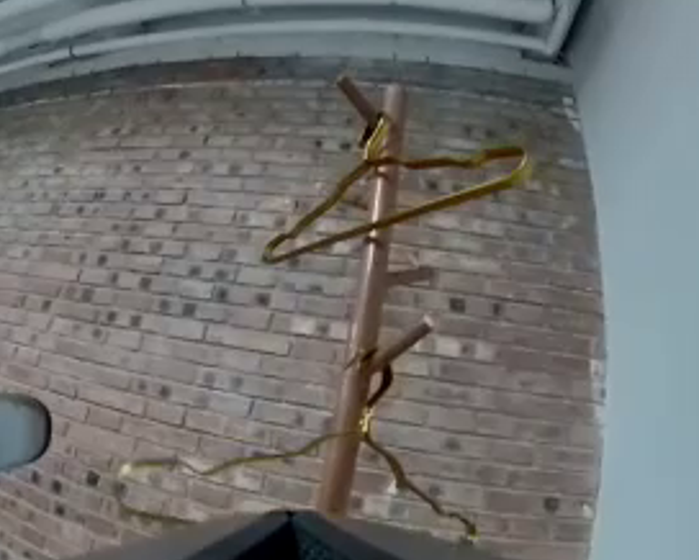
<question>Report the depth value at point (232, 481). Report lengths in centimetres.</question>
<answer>82.6 cm</answer>
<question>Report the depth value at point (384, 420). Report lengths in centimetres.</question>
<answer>88.6 cm</answer>
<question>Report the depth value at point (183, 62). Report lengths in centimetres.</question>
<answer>139.8 cm</answer>
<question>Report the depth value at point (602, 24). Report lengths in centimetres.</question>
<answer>107.8 cm</answer>
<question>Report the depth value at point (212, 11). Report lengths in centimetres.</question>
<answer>119.8 cm</answer>
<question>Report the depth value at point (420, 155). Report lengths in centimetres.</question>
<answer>118.1 cm</answer>
